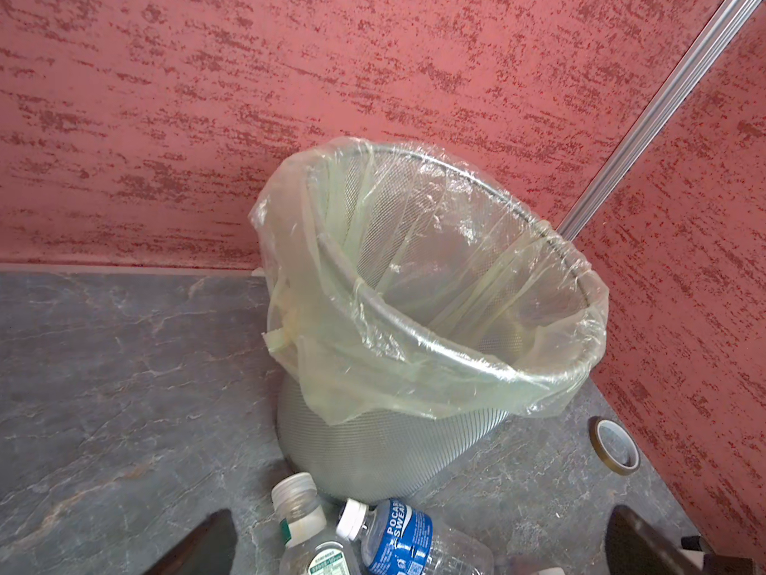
Distance of the green label located at (329, 571) from the lens? Give it in centimeters.
roughly 31.8 cm
How far should you strafe to line up with the green label located at (329, 571)? Give it in centimeters.
left 7.4 cm
